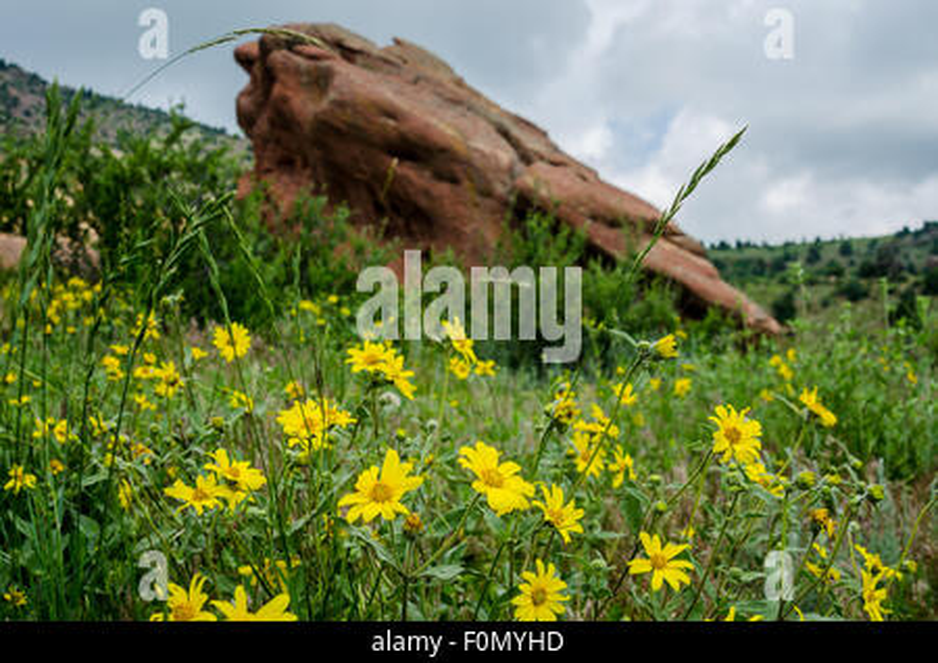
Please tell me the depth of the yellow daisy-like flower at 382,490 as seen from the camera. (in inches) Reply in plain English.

It's roughly 16.1 inches from the lens.

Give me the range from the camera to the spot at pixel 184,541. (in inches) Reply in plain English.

17.7 inches, roughly.

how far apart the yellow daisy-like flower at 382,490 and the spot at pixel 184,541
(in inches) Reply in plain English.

Approximately 5.6 inches.

